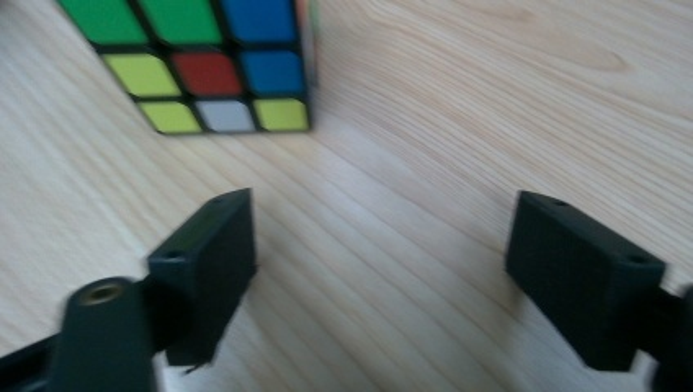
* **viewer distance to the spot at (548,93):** 5.2 inches.
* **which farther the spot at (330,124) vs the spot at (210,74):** The spot at (330,124).
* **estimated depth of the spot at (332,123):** 5.0 inches.
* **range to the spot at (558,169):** 4.6 inches.
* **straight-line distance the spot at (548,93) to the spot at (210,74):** 4.6 inches.
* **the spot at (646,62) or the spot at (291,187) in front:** The spot at (291,187).
